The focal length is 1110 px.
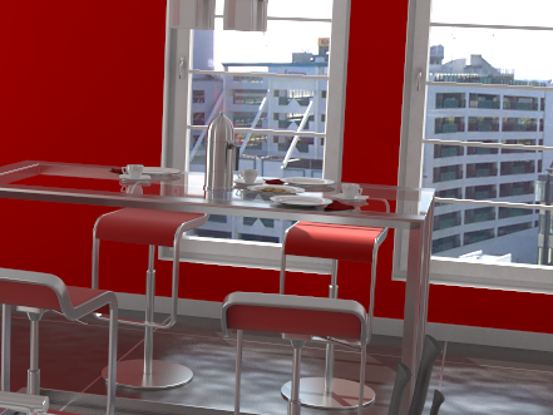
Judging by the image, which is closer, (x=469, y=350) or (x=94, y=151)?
(x=469, y=350)

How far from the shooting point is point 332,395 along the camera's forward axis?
4.92 metres

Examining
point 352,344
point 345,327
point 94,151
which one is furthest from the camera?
point 94,151

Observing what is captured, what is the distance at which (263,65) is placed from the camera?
6071mm

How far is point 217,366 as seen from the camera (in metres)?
5.28

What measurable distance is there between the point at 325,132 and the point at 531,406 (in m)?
1.89

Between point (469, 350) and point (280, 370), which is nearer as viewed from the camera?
point (280, 370)

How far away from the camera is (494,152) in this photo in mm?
5910

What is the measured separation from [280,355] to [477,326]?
112 centimetres

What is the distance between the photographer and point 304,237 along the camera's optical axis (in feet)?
15.5

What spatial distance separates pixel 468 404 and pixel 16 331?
2314 mm

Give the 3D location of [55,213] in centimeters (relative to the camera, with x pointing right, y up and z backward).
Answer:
(-126, -4, -628)

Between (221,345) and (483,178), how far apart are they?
164 cm

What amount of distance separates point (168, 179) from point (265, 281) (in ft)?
6.48

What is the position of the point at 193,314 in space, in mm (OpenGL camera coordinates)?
(-462, -592, -6193)

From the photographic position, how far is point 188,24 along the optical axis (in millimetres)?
3876

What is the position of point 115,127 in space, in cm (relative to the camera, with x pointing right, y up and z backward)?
(-89, 45, -615)

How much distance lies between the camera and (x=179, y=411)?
457 cm

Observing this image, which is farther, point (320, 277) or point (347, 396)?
point (320, 277)

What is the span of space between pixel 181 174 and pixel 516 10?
7.58 ft

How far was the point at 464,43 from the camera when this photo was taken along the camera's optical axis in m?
5.86

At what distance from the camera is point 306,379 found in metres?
5.13

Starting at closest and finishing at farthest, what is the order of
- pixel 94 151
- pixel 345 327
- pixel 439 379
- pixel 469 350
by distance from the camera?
pixel 345 327 → pixel 439 379 → pixel 469 350 → pixel 94 151
